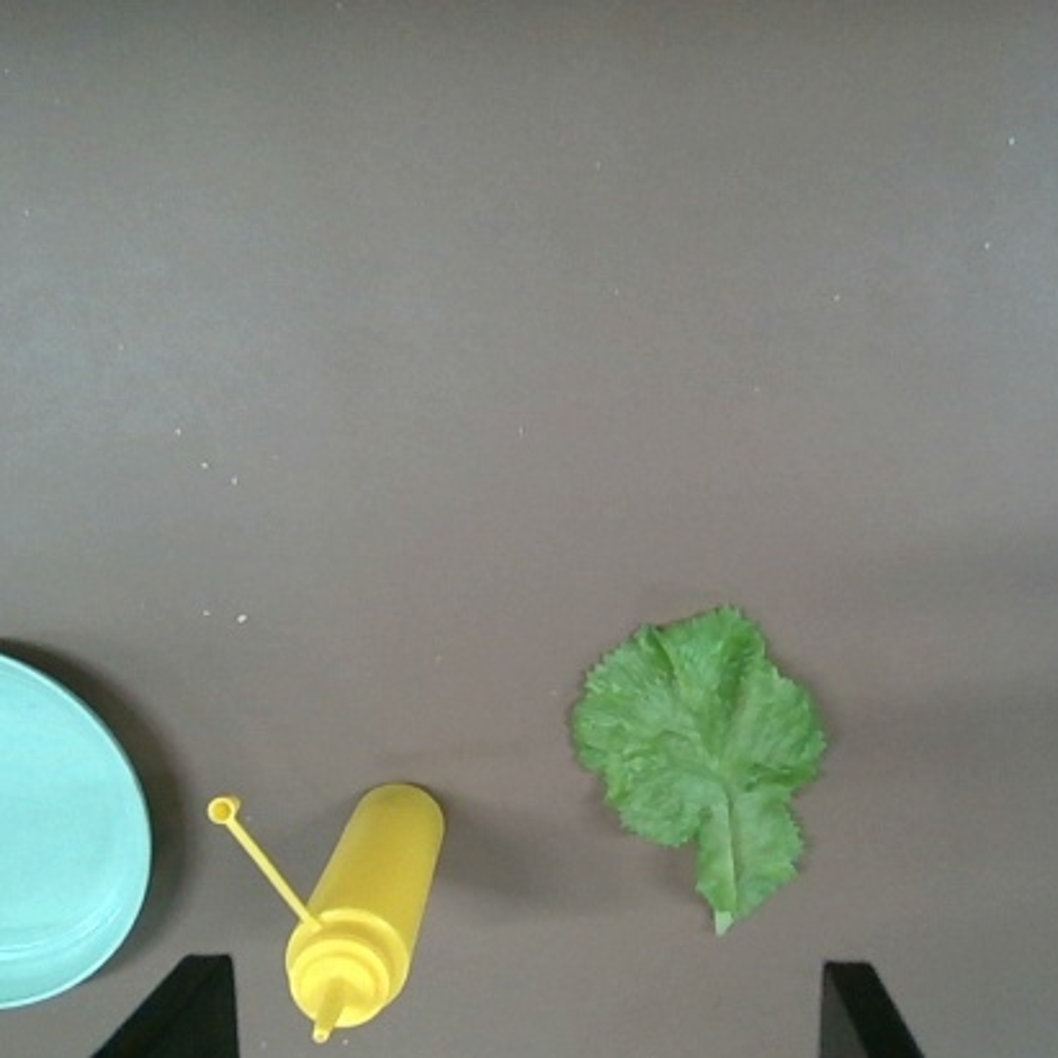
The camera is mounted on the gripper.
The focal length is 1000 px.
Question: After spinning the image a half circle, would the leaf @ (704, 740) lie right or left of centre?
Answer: left

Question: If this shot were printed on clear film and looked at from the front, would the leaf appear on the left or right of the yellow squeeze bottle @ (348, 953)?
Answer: right

